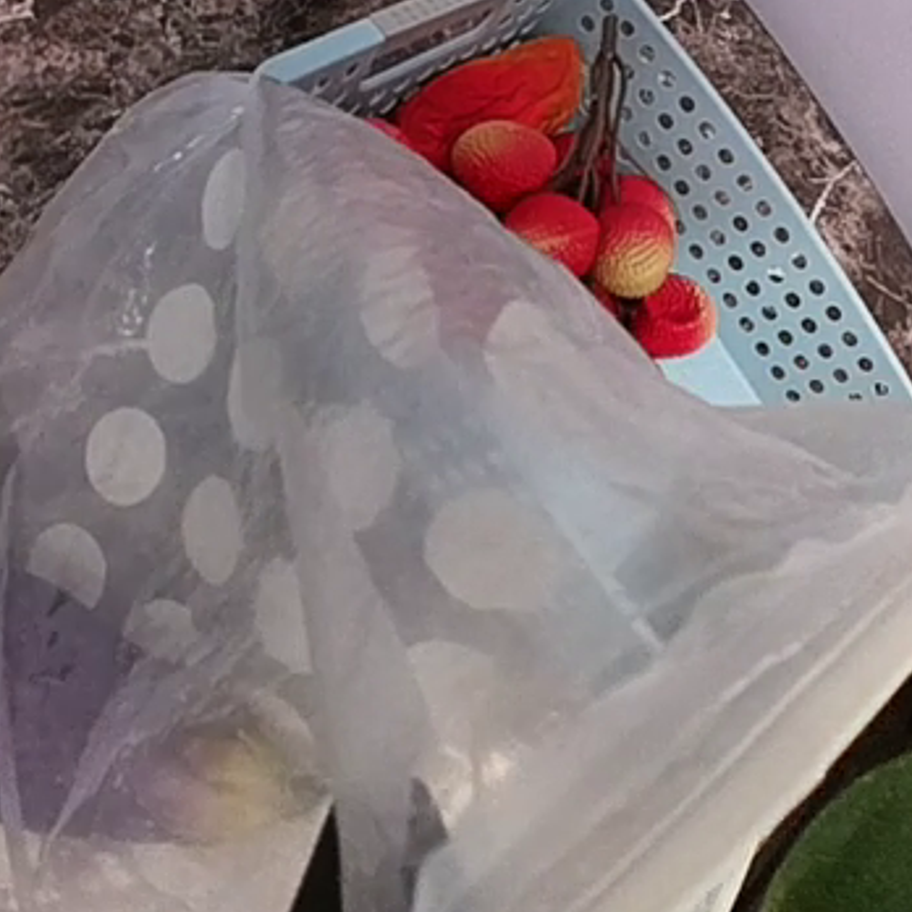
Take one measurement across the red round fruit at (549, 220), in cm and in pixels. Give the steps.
Physical span ≈ 3.3 cm
Edges: (521, 202), (596, 251)
Apparent span = sqrt((596 - 521)^2 + (251 - 202)^2) = 90 px
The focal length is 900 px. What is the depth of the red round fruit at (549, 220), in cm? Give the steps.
Distance = focal length * physical span / apparent span = 900 * 3.3 / 90 = 33.0 cm
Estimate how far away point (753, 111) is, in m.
0.53
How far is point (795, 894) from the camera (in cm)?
8.6
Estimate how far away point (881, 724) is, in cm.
40.2
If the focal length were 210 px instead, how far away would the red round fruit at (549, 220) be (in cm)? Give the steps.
Distance = focal length * physical span / apparent span = 210 * 3.3 / 90 = 7.7 cm
